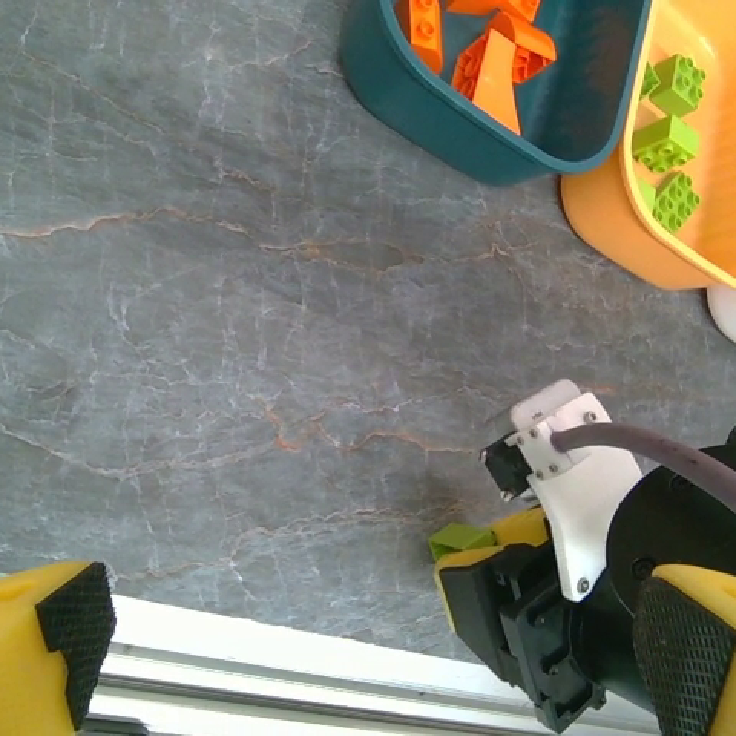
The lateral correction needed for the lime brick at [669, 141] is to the right.
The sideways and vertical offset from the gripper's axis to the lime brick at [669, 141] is 20.0 cm right and 3.4 cm up.
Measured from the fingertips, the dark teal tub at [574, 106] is 36.1 cm away.
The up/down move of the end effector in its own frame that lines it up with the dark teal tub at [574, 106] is 5.7 cm up.
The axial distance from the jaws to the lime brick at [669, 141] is 37.0 cm.
